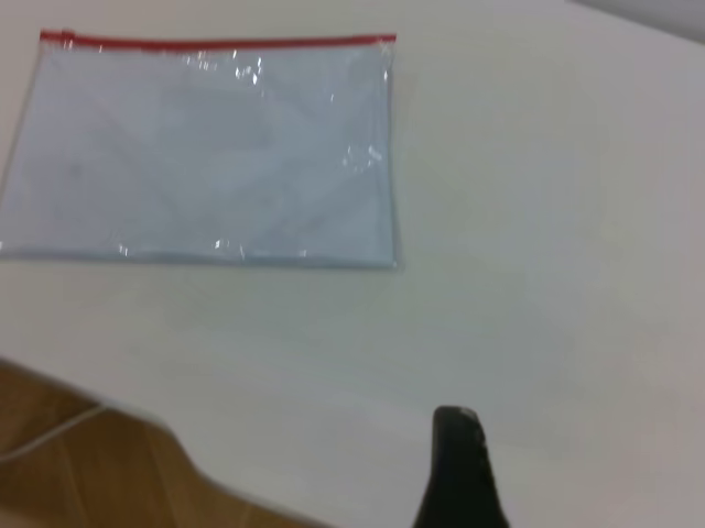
Question: Find the bag. Give the pixel, then the depth in cm. Not visible? Then just say n/a.
Answer: (209, 155), 58 cm

Question: I'd like to know the distance between the point at (107, 86) and the point at (621, 465). Round it.
Answer: About 52 cm.

Question: How far is the point at (492, 452) from where the picture was taken? Round it.
Answer: About 47 cm.

